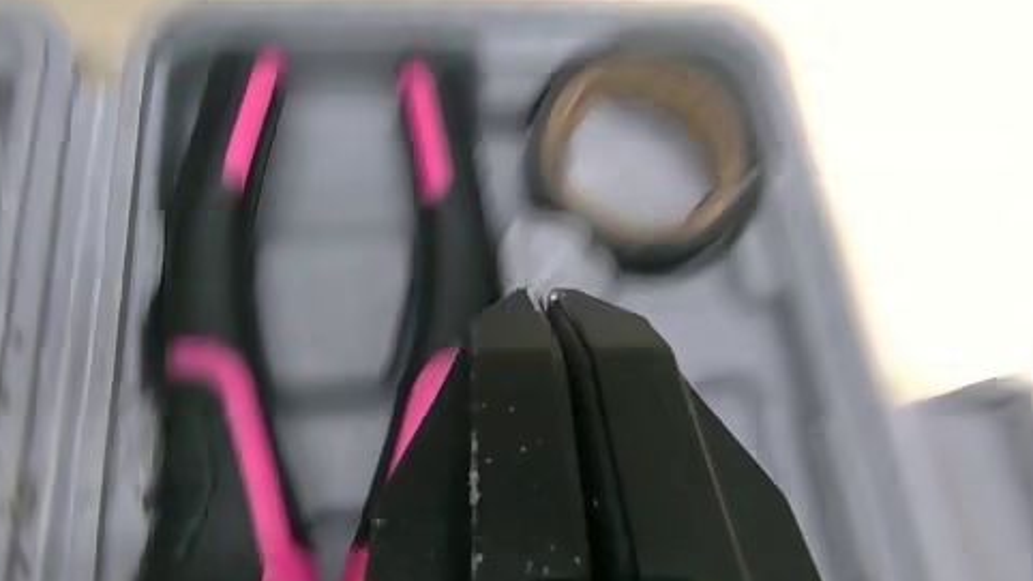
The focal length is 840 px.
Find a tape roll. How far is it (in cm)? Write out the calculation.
Pixel: (689, 93)
Edge pixels: (526, 160), (759, 160)
Apparent size = 759 - 526 = 233 px
Real size ≈ 4.3 cm
Depth = focal length * real size / apparent size = 840 * 4.3 / 233 = 15.5 cm
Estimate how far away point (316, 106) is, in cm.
15.7
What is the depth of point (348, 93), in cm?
15.8
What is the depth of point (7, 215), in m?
0.12
